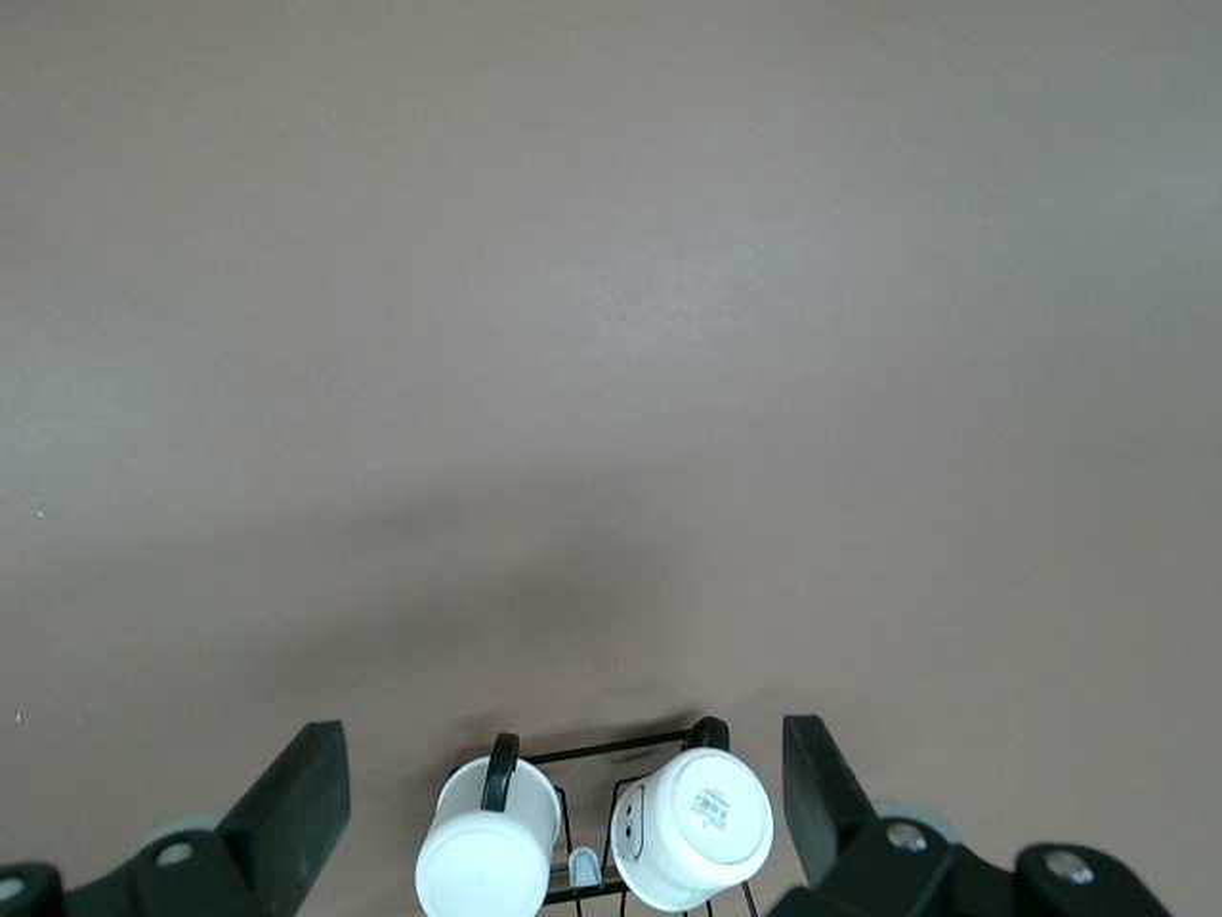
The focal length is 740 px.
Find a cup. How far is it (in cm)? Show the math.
Position in the image: (485, 854)
Edge pixels: (435, 818), (555, 842)
Apparent size = √((555 - 435)² + (842 - 818)²) = 122 px
Real size ≈ 8.4 cm
Depth = focal length · real size / apparent size = 740 · 8.4 / 122 = 51.0 cm
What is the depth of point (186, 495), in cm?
58.6
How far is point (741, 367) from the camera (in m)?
0.59
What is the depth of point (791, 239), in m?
0.58
